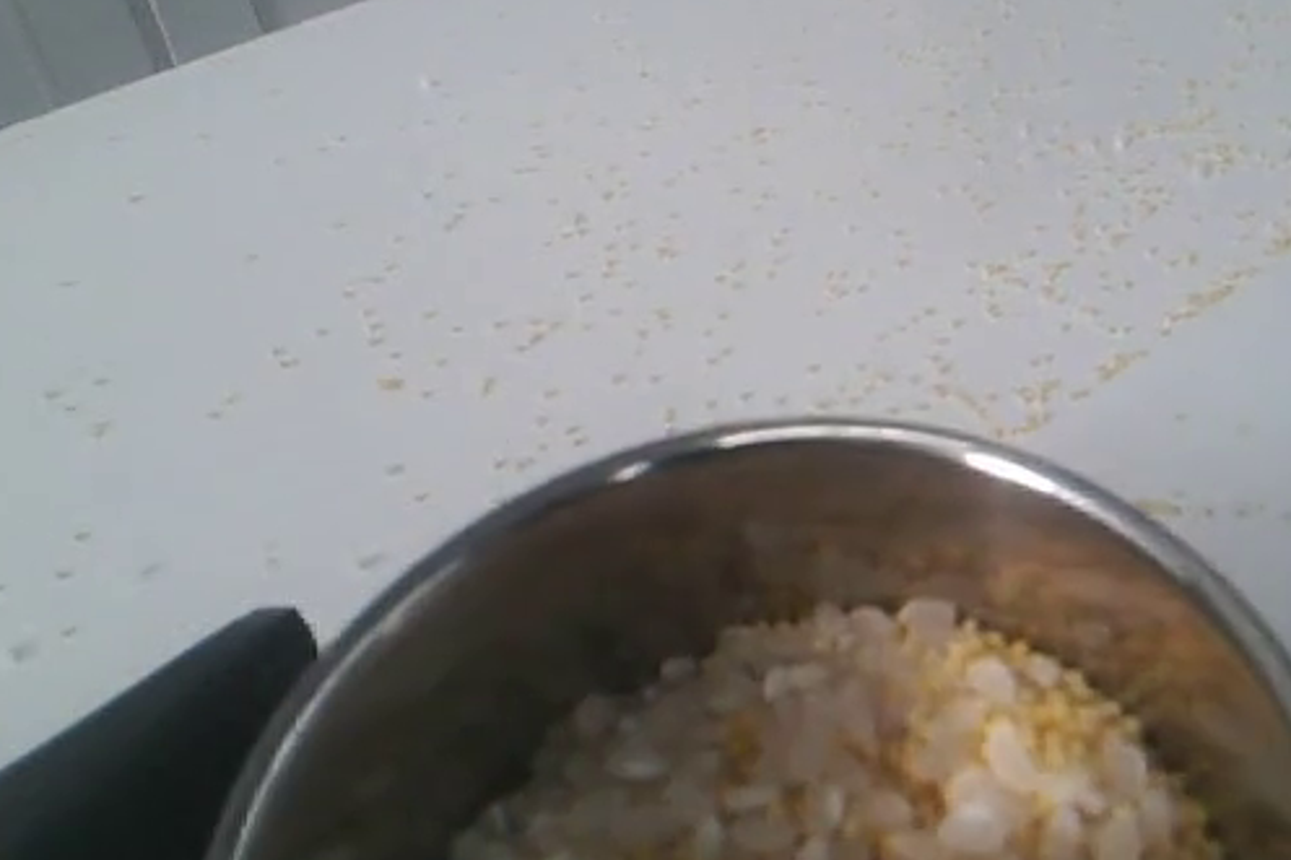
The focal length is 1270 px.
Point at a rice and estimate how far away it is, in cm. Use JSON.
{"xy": [863, 819], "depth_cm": 10.4}
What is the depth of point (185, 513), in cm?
21.2
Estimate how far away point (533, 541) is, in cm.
11.1
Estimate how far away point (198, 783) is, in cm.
9.7
